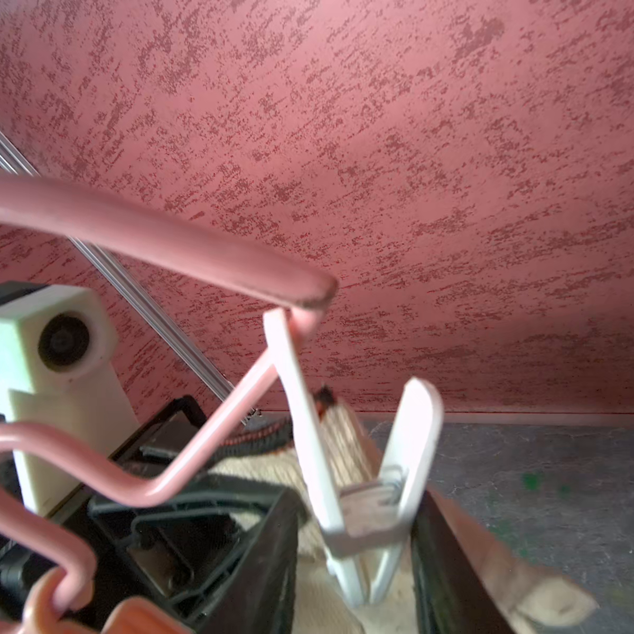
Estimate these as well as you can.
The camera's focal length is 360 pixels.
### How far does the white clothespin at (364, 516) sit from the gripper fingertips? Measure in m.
0.017 m

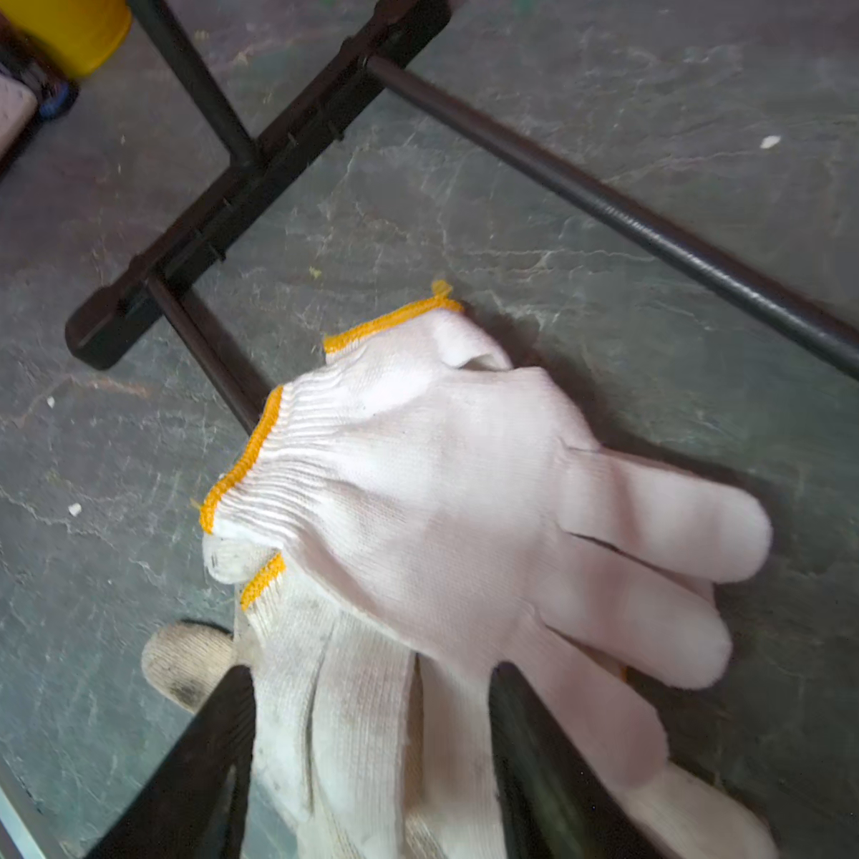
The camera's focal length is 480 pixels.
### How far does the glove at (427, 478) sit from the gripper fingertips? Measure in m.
0.089 m

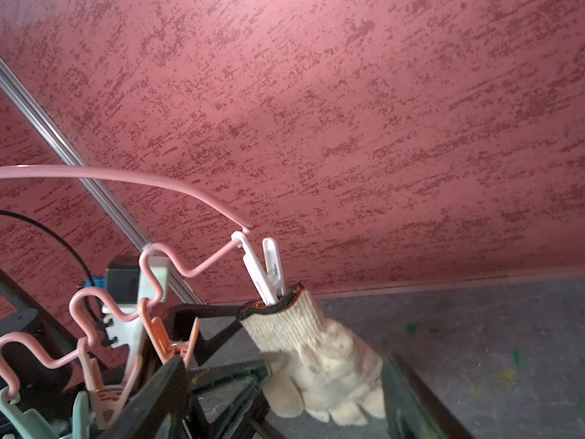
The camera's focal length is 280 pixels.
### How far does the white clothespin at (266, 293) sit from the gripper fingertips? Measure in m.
0.145 m

